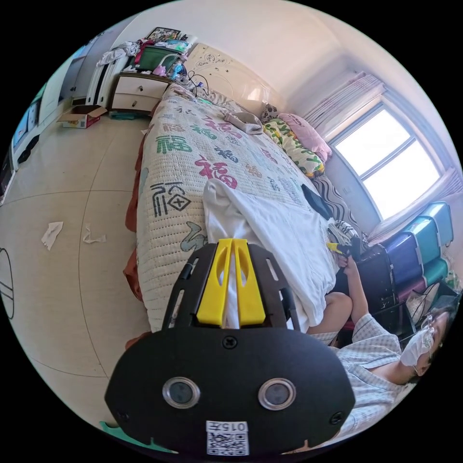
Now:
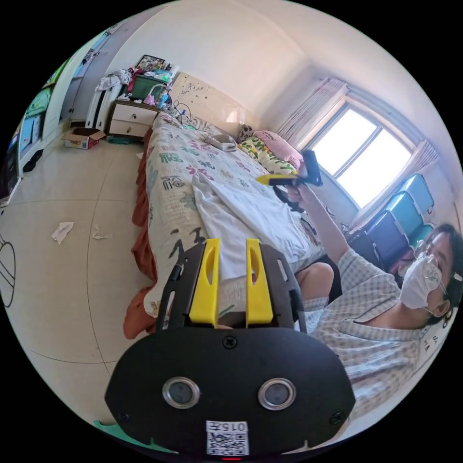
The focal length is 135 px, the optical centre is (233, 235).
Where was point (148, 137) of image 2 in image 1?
[154, 112]
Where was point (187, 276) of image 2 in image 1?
on the gripper
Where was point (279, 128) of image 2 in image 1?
[307, 114]
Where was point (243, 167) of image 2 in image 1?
[270, 157]
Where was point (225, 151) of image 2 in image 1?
[249, 134]
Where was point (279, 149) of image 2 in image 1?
[307, 137]
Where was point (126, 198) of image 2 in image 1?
[123, 188]
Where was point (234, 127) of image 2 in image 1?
[256, 105]
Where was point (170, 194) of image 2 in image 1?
[163, 228]
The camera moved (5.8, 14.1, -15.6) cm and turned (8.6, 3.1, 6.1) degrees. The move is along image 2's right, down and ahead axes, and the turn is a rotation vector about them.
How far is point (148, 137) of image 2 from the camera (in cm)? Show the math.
Match in image 1: (154, 112)
Lens distortion: too large to triangulate
Estimated depth: about 104.4 cm
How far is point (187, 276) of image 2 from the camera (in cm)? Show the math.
Match in image 1: it moves with the camera, so can't triangulate
Estimated depth: about 8.2 cm
